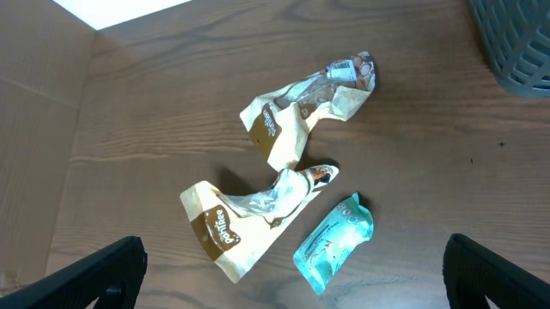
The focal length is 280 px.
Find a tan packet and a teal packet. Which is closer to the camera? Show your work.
Tan packet: at (281, 116), depth ≈ 38.9 cm
Teal packet: at (345, 230), depth ≈ 33.0 cm
Depths: 33.0 < 38.9
Answer: teal packet
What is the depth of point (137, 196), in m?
0.53
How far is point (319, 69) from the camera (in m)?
0.45
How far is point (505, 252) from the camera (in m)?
0.31
